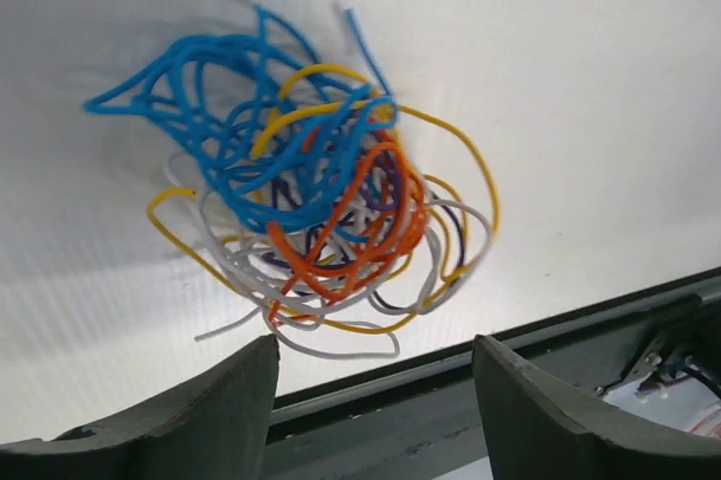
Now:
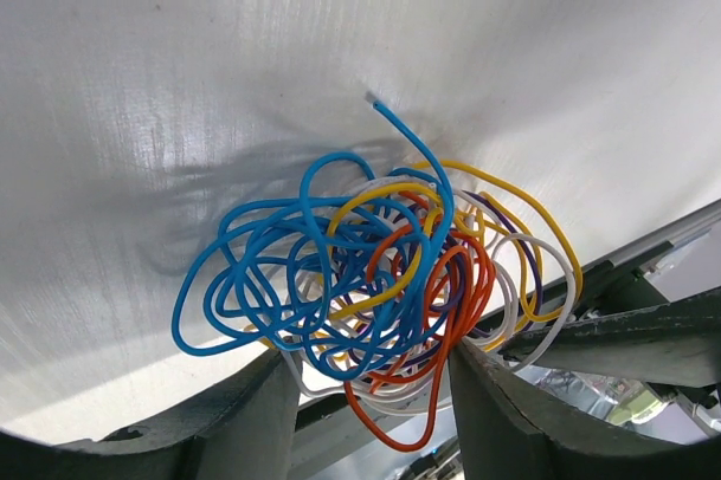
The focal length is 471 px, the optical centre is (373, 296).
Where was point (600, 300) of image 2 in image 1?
[692, 342]
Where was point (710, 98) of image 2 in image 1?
out of view
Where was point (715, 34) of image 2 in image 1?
out of view
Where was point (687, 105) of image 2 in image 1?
out of view
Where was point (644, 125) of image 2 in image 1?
[678, 77]
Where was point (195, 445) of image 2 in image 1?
on the gripper
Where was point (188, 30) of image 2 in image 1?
out of view
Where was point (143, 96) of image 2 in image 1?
out of view
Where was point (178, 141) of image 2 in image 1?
out of view
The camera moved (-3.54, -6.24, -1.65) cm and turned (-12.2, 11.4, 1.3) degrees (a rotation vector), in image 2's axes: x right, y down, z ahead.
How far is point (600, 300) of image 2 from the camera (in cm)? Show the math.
Same point in image 1: (692, 342)
Lens distortion: small
Corrected for the turn = (692, 342) rotated by (12.2, -11.4, -1.3) degrees = (571, 236)
Shift in y = 236 - 300 = -64 px
Pixels from centre = 236 - 296 = -60 px
Depth = (focal length * move down - pixels from centre * move ahead) / shift = (471 * (-6.24) - (-60) * (-1.65)) / (-64) = (-2939.04 - 99) / (-64) = -3038.04 / (-64) = 47.5 cm
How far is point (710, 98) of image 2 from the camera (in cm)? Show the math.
Same point in image 1: out of view, so can't triangulate
Depth: about 23.9 cm
